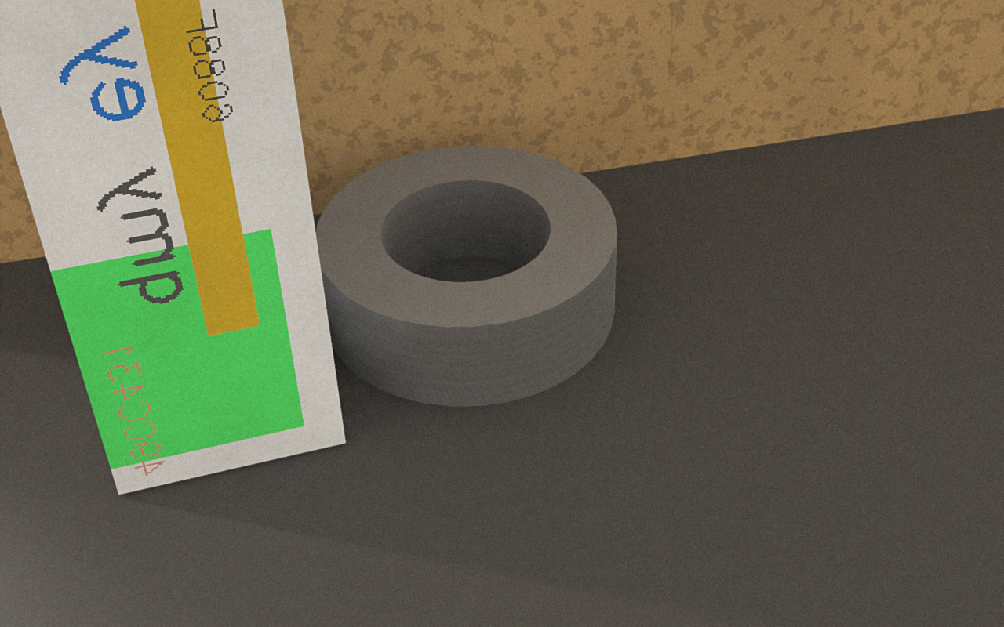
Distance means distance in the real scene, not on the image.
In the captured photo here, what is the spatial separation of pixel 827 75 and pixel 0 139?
0.174 meters

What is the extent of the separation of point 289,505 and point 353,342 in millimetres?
34

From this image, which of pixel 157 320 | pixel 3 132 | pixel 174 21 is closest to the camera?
pixel 174 21

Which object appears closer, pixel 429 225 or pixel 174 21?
pixel 174 21

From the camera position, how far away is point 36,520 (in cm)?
23.0

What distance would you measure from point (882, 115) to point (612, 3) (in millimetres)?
75

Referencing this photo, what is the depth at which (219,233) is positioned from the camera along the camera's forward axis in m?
0.207

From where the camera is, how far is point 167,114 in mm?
192

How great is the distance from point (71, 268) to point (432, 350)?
0.065 meters

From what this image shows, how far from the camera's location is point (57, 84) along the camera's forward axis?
184 millimetres

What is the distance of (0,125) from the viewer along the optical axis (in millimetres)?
266

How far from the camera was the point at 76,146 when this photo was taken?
191mm

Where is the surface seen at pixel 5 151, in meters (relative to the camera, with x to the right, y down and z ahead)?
(-0.097, -0.032, 0.269)

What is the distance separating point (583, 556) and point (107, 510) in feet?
0.265

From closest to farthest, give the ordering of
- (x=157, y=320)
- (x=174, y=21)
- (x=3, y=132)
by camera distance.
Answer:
(x=174, y=21) < (x=157, y=320) < (x=3, y=132)

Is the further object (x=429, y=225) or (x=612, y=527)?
(x=429, y=225)

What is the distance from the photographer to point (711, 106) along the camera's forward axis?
301 millimetres

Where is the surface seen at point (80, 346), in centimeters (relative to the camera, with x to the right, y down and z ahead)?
(-6.5, 0.5, 21.2)

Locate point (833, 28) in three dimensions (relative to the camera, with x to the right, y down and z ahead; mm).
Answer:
(71, -61, 296)

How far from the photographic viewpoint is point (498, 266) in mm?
280

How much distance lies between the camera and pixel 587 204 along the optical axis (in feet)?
0.862

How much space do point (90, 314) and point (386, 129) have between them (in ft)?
0.310

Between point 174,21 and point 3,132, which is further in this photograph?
point 3,132
